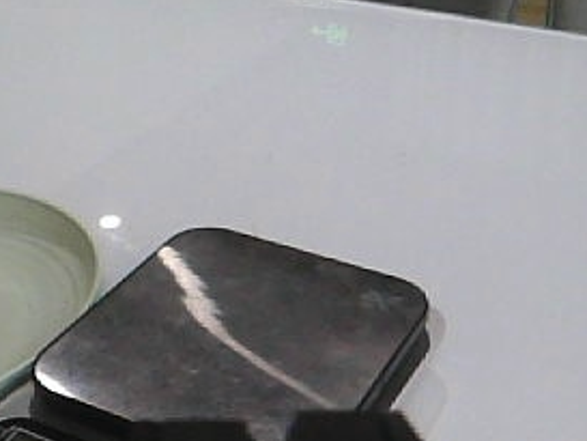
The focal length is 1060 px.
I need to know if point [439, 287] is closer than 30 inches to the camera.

Yep

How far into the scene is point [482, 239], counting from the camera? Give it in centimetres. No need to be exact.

60

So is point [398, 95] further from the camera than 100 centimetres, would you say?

Nope

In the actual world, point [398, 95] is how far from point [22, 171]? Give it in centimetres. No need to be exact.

27

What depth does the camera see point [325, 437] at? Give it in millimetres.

108

